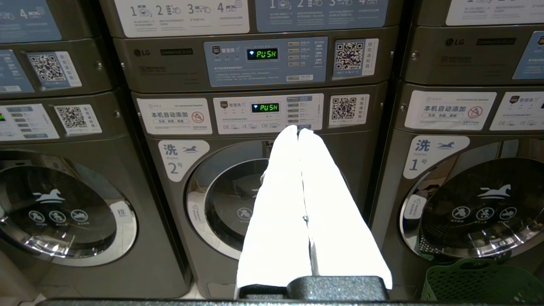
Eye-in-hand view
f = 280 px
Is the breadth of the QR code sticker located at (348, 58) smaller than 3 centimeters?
no
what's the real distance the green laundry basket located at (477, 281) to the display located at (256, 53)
~113 centimeters
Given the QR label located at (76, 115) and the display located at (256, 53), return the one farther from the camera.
the QR label
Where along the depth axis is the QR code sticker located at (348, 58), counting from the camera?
~66 centimeters
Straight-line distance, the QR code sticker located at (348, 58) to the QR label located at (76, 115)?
~72 centimeters
